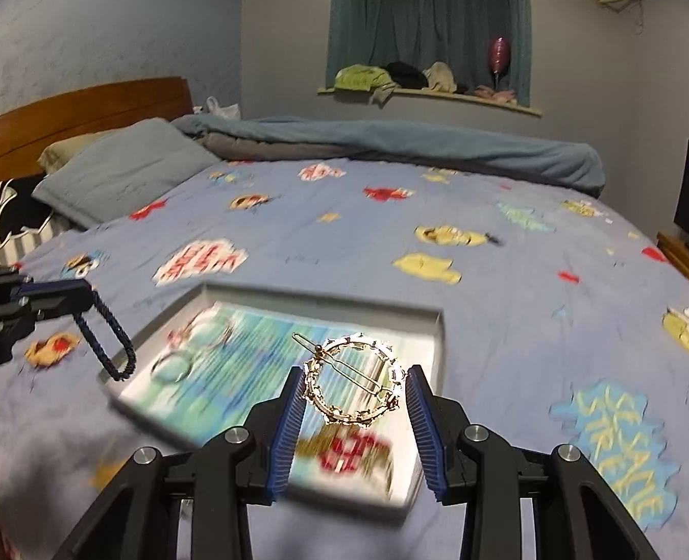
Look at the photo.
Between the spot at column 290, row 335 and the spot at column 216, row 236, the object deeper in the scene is the spot at column 216, row 236.
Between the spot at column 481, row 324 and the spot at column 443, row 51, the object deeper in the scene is the spot at column 443, row 51.
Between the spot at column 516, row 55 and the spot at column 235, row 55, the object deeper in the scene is the spot at column 235, row 55.
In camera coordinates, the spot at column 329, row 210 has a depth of 666 millimetres.
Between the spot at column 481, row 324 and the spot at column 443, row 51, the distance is 2793 millimetres.
